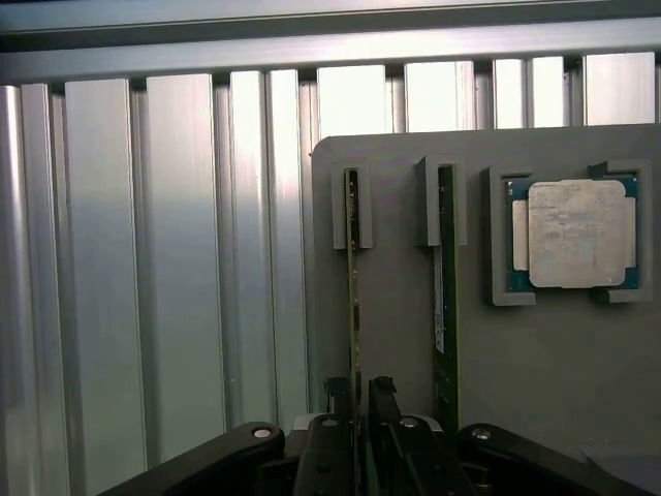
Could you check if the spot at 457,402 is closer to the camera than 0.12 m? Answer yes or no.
no
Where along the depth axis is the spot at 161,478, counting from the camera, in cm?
8.0 cm
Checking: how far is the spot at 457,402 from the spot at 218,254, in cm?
12.1 cm
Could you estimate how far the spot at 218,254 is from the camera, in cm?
19.0 cm
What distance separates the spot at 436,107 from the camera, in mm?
184 mm
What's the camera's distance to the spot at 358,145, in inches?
7.1 in
